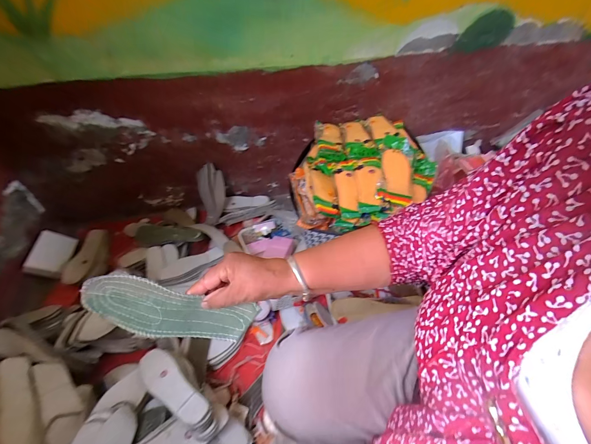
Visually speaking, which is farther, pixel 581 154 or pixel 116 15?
pixel 116 15

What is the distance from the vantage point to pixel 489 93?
109.3cm

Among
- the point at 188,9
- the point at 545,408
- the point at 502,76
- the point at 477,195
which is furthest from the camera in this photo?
the point at 502,76

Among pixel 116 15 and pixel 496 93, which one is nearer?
pixel 116 15

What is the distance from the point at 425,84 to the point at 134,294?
109.1 centimetres

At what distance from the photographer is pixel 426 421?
0.754ft

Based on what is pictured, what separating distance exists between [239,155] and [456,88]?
2.796 feet

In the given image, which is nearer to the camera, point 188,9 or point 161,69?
point 188,9

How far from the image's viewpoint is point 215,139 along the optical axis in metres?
1.00

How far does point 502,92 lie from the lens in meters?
1.10

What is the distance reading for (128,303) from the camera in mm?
347

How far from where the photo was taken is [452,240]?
0.28 m

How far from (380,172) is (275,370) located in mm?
514

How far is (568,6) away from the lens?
2.807 ft

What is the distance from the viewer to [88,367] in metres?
0.70

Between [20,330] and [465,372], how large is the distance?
89.4 cm

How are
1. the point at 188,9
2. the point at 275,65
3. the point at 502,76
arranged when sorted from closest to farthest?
the point at 188,9
the point at 275,65
the point at 502,76

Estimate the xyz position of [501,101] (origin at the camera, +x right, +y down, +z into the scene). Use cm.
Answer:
(84.6, -49.3, 113.5)

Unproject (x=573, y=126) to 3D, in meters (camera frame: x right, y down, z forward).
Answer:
(0.179, -0.062, 0.178)

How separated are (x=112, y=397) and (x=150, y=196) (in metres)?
0.72

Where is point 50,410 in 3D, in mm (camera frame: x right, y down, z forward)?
(-517, 397, 583)

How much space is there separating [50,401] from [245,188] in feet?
2.76

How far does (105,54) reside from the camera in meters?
0.83
